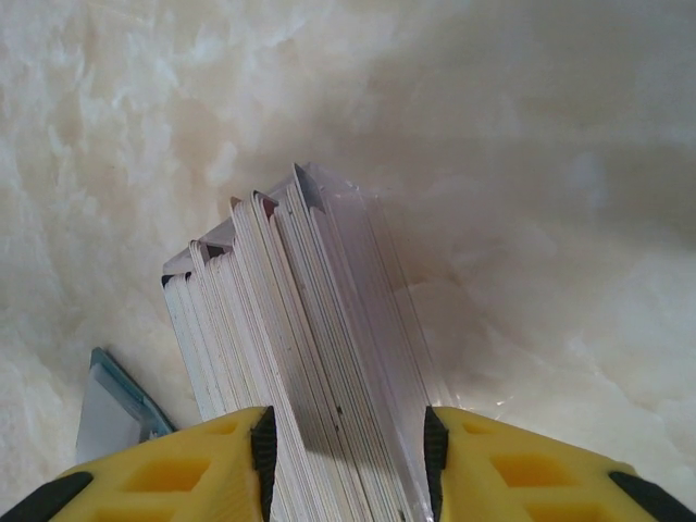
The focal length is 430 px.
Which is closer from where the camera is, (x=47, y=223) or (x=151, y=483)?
(x=151, y=483)

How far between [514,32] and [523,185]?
0.155 ft

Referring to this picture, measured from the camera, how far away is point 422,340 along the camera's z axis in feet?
0.536

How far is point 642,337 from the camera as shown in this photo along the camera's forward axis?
12.4 centimetres

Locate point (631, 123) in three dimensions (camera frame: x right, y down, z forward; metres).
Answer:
(0.079, -0.040, 0.119)

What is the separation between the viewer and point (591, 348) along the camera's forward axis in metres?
0.132

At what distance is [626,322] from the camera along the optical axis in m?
0.126

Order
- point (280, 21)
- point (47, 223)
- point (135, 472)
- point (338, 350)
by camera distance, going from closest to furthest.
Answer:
point (135, 472)
point (338, 350)
point (280, 21)
point (47, 223)

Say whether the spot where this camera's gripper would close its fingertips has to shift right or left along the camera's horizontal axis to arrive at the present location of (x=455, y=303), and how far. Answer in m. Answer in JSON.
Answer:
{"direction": "right", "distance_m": 0.038}

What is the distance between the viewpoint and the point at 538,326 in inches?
5.50

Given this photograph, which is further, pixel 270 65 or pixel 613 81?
pixel 270 65

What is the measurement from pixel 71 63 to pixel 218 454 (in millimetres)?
305

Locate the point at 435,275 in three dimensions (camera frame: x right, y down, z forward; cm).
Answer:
(3.2, 0.4, 15.7)

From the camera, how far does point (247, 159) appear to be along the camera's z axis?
200mm

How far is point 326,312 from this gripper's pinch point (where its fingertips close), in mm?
26

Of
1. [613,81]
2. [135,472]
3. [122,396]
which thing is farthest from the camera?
[122,396]

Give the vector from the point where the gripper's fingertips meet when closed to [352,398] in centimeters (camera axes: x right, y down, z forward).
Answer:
(0.0, -0.5, 0.3)

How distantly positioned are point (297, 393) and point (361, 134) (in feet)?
0.339

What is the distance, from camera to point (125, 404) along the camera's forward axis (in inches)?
10.62

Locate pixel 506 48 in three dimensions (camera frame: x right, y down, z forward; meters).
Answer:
(0.050, -0.068, 0.133)

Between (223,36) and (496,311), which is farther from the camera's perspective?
(223,36)

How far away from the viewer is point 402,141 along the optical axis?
0.157 m

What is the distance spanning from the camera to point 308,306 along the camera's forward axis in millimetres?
98

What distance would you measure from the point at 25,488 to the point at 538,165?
54.9 centimetres

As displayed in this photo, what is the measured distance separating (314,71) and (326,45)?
1.1 centimetres

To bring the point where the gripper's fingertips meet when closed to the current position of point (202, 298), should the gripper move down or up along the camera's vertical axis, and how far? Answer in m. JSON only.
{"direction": "up", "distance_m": 0.025}
